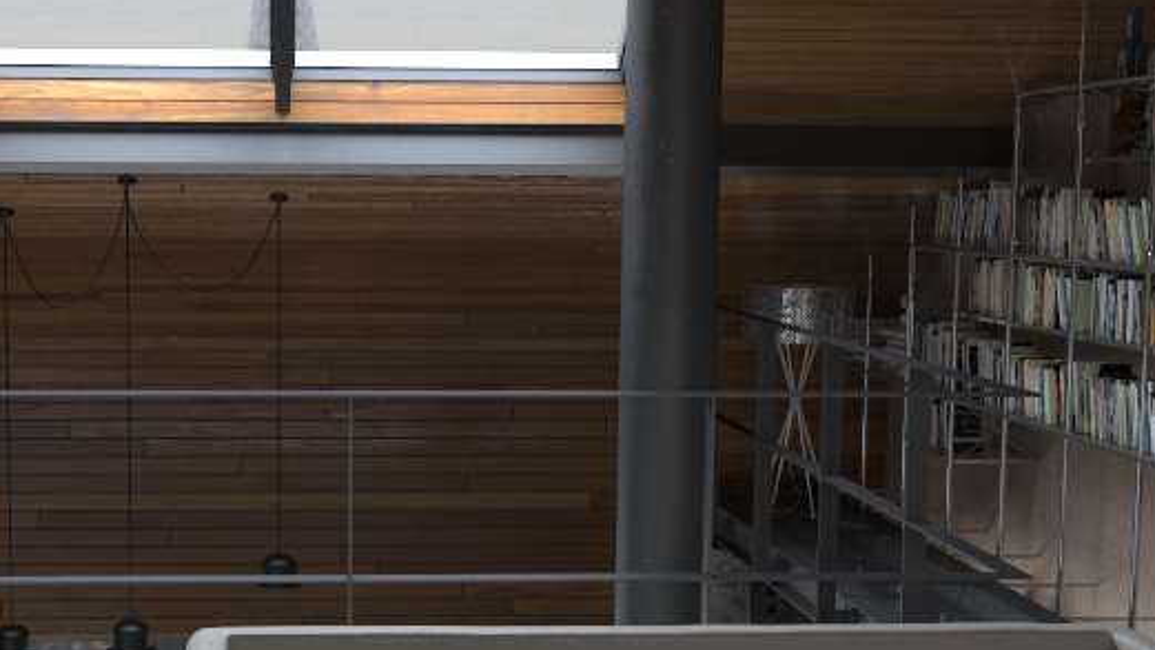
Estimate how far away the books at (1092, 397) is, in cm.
660.7
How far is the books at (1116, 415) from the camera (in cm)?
641.9
